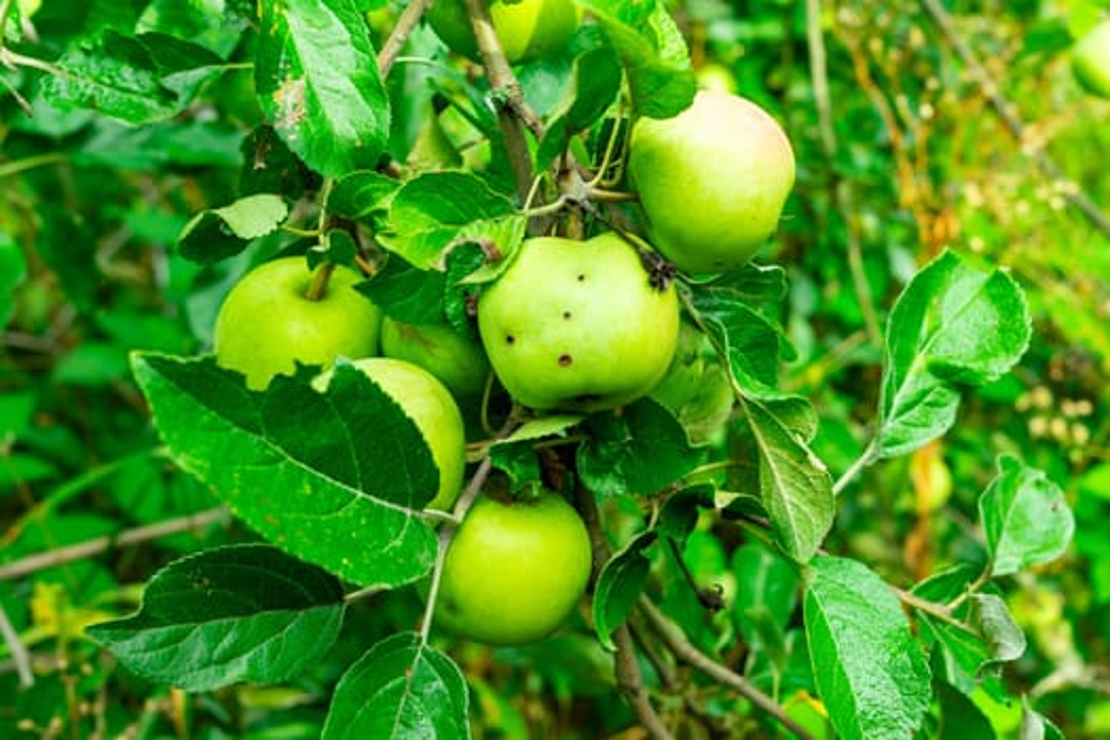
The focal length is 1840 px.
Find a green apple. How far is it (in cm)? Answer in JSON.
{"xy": [578, 324], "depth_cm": 55.8}
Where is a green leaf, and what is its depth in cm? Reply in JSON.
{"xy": [303, 464], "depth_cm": 52.4}
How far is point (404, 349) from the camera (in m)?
0.61
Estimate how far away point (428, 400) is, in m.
0.58
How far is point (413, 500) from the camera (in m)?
0.55
